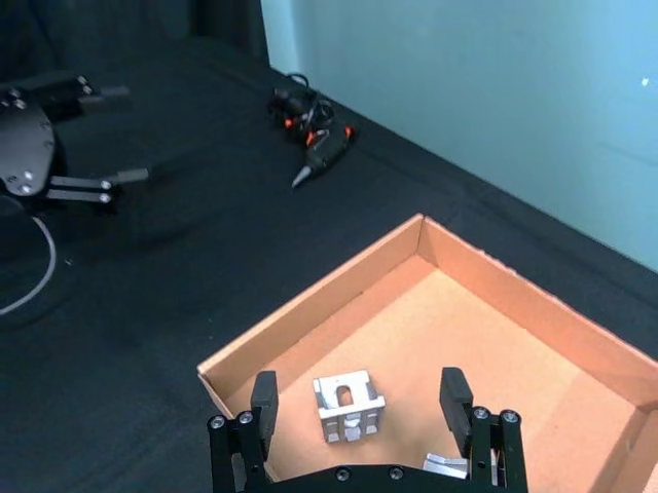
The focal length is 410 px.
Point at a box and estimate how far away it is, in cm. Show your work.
Location: (422, 303)
Opposite edges: (426, 453), (437, 224)
Size in pixels = sqrt((437 - 426)**2 + (453 - 224)**2) = 229 px
Actual size ~ 16.1 cm
Distance from the camera = focal length * actual size / size in pixels = 410 * 16.1 / 229 = 28.8 cm
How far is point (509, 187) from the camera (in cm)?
71.6
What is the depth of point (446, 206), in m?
0.387
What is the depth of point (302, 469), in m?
0.227
